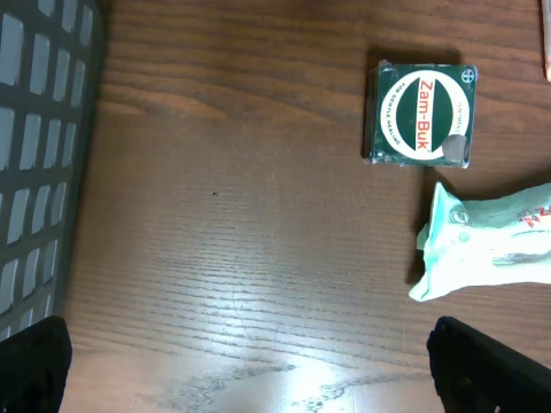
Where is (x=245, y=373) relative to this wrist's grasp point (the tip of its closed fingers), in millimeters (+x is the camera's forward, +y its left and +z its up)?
(188, 15, -94)

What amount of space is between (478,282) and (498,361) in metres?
0.201

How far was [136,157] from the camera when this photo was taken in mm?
265

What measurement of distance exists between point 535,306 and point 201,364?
249 mm

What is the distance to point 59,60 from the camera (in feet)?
0.625

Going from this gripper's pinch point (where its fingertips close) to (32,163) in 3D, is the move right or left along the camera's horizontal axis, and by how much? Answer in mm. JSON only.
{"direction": "left", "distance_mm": 116}

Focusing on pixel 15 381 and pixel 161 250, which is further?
pixel 161 250

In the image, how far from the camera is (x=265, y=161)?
0.267 meters

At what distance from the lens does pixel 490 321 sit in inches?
11.14

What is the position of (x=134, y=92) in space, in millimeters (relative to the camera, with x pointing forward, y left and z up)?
(260, 101, 82)

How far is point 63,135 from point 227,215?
0.119 m

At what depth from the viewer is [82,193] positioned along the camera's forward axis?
0.873 feet

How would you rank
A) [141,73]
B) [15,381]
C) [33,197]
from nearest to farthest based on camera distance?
1. [15,381]
2. [33,197]
3. [141,73]

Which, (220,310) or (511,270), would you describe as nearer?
(511,270)

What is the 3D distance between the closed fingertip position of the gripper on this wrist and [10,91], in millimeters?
145

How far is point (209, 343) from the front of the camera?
0.920 ft

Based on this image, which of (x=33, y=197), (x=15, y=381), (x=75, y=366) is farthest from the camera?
(x=75, y=366)

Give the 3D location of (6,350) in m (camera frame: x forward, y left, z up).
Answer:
(0.072, 0.056, -0.030)

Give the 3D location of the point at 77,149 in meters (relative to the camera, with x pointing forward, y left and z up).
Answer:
(0.245, 0.136, 0.039)

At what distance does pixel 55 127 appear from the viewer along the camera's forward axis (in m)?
0.202

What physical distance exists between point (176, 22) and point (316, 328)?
0.243m

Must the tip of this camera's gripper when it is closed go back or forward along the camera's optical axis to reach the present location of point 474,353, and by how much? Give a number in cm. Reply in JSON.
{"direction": "back", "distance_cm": 1.7}

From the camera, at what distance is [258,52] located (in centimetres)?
25.9

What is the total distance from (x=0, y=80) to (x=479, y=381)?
186mm

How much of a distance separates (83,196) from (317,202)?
0.173 m

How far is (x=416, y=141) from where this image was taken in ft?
0.792

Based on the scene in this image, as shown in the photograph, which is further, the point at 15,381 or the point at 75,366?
the point at 75,366
